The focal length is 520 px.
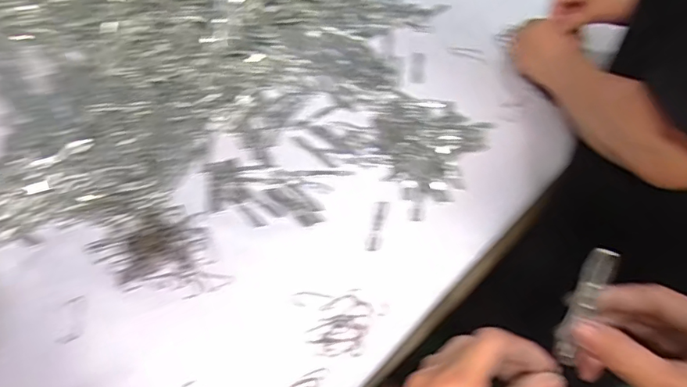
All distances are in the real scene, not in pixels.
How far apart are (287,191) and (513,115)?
0.319 m

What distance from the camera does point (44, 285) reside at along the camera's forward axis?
1.647ft

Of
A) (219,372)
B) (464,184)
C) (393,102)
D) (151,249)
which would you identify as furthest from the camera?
(393,102)

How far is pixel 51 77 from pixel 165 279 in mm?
344

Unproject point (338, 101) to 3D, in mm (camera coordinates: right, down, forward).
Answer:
(-6, -121, 682)

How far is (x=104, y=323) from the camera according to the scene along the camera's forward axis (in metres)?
0.483

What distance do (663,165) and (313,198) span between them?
341mm

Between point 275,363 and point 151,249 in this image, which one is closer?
point 275,363

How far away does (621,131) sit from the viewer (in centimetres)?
45.4

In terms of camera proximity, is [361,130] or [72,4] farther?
[72,4]

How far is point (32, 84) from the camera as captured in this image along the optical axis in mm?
666

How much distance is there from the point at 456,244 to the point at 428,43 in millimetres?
358

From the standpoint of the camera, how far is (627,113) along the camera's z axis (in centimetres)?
43.5

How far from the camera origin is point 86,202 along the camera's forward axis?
55.6 cm

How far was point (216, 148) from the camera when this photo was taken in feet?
2.019

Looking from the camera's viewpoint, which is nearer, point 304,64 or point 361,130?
point 361,130

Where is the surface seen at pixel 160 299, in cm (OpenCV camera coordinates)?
(-17.4, 10.1, 50.1)

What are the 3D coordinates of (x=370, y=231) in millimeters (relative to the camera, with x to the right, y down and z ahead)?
(30, 41, 561)

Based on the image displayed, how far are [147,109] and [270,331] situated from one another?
1.048 ft

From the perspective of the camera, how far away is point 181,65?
0.681 meters

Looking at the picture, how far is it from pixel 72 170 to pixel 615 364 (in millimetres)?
548

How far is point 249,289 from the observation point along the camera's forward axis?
1.689 ft

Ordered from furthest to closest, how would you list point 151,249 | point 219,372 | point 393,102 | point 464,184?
point 393,102 → point 464,184 → point 151,249 → point 219,372
